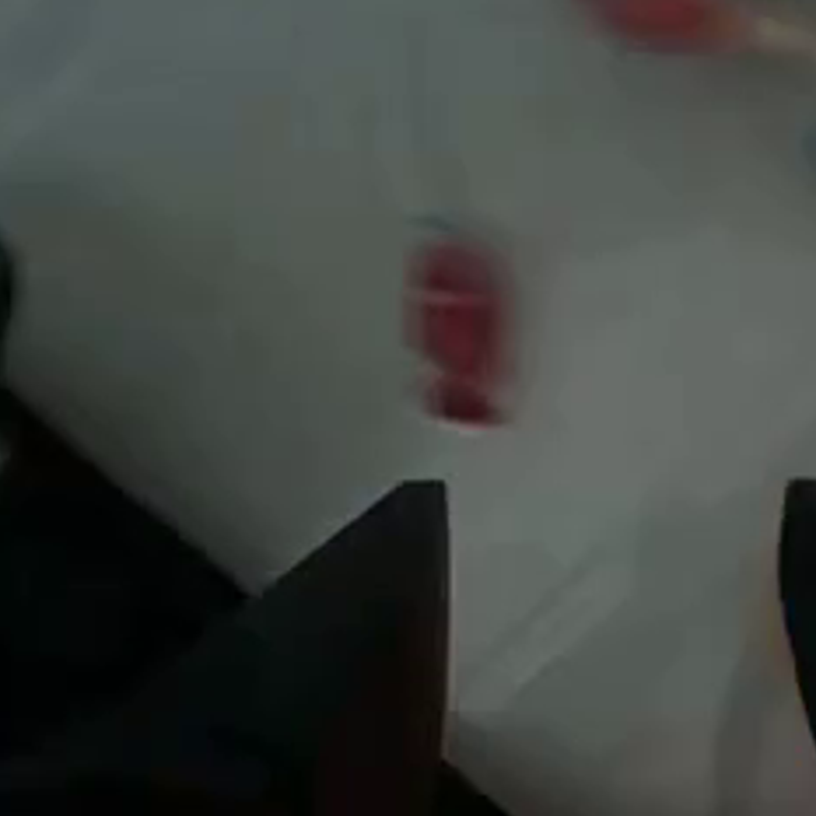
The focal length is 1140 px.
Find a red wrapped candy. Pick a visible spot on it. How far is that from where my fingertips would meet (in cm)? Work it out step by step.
Where the fingertips would meet: at (629, 542), depth ≈ 11.0 cm
Red wrapped candy: at (457, 330), depth ≈ 26.7 cm
Ahead = object depth - fingertip depth = 26.7 - 11.0 = 15.7 cm
Right of the fingertips ≈ -2.6 cm
Down from the fingertips ≈ -2.2 cm
Total distance = sqrt(ahead^2 + right^2 + down^2) = sqrt(15.7^2 + (-2.6)^2 + (-2.2)^2) = 16.1 cm
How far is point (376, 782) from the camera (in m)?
0.077
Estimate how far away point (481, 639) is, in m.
0.288
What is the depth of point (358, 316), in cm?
27.1
